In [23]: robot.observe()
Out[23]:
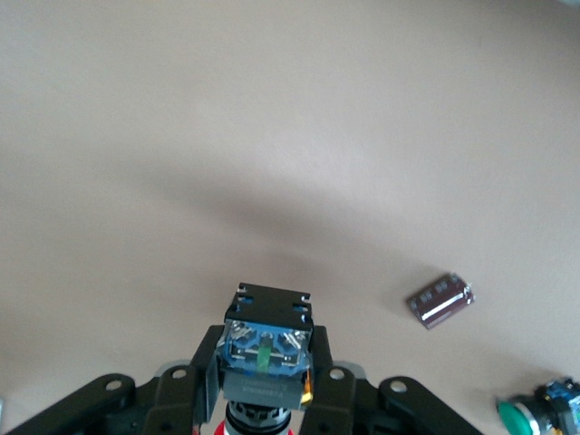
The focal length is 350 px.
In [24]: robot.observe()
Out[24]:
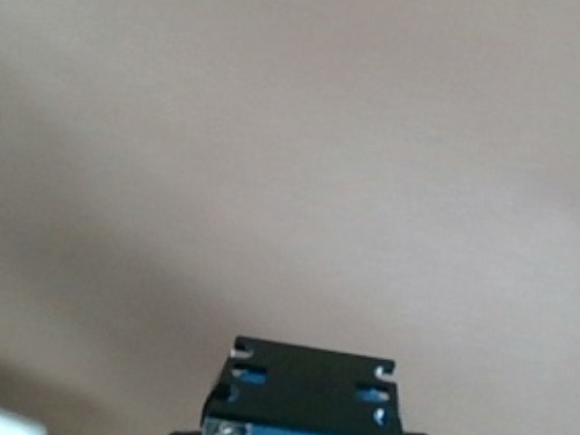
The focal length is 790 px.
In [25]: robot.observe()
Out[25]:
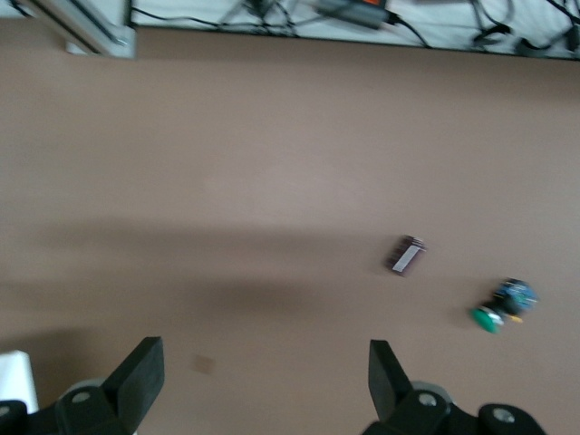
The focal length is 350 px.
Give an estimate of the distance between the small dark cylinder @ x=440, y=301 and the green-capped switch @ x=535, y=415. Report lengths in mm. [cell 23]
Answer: 145
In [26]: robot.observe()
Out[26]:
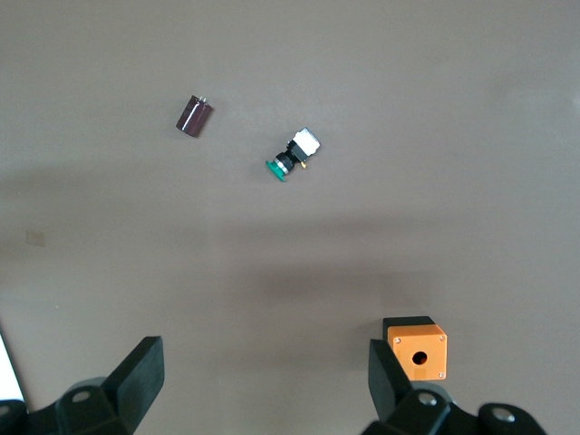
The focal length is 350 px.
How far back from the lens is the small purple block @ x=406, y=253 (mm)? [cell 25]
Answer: 467
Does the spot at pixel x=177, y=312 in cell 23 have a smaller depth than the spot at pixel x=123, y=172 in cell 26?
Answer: yes
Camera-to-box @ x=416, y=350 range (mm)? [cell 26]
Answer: 500
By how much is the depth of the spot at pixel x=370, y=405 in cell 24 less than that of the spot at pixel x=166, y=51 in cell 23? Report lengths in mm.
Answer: 164
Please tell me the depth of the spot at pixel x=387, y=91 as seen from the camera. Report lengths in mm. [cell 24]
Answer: 415
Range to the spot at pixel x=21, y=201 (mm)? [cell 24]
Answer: 429
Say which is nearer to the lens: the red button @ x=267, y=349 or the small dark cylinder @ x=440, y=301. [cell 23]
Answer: red button
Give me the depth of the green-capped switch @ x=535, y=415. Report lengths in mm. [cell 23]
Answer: 326
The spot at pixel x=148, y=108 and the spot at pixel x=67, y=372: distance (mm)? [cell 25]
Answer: 382
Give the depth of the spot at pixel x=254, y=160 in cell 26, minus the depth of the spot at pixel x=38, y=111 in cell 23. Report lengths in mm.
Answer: 203
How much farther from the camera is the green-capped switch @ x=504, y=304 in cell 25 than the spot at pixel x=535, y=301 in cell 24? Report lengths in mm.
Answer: 69
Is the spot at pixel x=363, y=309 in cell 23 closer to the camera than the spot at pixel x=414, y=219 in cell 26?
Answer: yes
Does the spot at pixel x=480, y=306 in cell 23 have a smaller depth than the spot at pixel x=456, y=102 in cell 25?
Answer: yes
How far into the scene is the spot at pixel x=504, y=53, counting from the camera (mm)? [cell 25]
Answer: 481
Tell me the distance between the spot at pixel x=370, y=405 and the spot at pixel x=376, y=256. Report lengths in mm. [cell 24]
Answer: 264
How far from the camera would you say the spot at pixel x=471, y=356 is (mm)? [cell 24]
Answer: 402
